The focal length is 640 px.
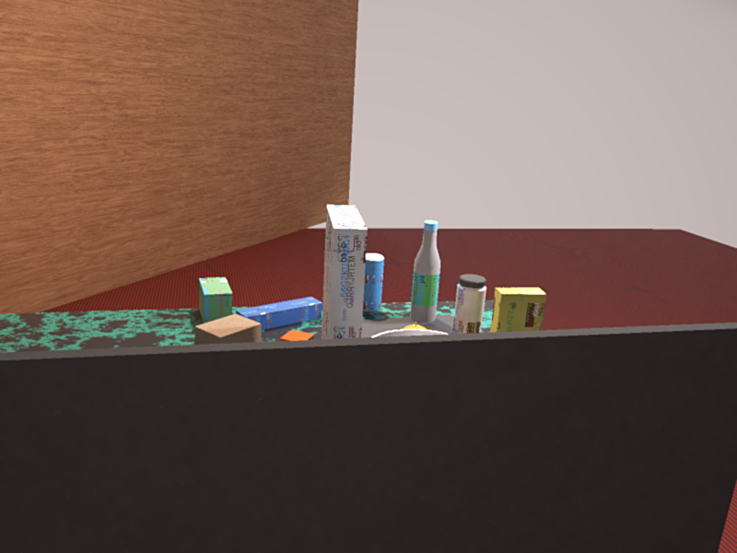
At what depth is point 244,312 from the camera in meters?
1.374

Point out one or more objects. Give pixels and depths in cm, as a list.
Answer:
- jar (469, 304): 132.9 cm
- box (344, 273): 107.5 cm
- bottle (426, 276): 145.4 cm
- can (373, 282): 150.5 cm

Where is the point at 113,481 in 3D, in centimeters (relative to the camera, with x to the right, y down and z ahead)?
(-27.9, 22.5, 70.2)

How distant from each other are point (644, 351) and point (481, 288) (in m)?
0.521

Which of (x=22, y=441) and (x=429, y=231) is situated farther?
(x=429, y=231)

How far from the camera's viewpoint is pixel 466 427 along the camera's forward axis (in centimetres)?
79.4

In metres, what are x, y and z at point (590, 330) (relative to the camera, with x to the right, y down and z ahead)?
(0.280, 0.068, 0.811)

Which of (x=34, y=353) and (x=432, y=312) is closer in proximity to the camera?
(x=34, y=353)

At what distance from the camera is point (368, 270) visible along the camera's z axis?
1.498 meters

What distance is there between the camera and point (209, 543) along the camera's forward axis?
2.477 feet

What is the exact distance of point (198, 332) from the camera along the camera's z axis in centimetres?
122.9

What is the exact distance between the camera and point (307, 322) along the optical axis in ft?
4.747

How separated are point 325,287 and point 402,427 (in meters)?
0.495

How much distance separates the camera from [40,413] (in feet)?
2.166

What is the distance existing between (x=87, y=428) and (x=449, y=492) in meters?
0.439

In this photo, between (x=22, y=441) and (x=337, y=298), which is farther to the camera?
(x=337, y=298)

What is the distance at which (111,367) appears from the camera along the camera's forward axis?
664mm

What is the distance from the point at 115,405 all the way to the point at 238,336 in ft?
1.801
